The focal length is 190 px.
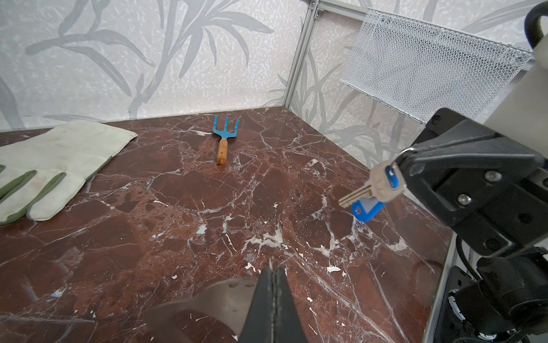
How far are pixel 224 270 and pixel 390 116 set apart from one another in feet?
2.152

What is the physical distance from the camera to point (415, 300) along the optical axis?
347 mm

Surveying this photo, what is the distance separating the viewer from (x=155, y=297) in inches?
9.82

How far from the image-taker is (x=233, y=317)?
255 mm

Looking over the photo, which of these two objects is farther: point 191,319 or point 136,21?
point 136,21

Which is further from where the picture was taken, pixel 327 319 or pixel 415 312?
pixel 415 312

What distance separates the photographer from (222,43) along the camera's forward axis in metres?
0.594

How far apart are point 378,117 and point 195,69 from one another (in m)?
0.615

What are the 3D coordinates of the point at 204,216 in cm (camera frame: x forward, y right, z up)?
(35.5, -12.6, -8.0)

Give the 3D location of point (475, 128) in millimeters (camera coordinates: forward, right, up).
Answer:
(141, 149, 29)

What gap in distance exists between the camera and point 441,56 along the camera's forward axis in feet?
1.597

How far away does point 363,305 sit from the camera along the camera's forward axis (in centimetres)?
31.6

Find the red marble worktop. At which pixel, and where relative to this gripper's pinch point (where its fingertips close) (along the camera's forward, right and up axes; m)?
(177, 207), offset (0.257, -0.175, -0.014)

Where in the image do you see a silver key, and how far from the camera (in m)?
[364, 190], 0.130 m

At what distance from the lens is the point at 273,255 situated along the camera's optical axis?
336 mm

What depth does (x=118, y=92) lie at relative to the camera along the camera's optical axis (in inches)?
19.22

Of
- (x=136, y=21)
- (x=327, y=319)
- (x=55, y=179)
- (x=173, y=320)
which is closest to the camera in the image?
(x=173, y=320)

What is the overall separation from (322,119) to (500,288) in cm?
65.9

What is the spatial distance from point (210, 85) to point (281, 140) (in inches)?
11.53

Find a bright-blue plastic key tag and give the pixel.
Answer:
(366, 209)
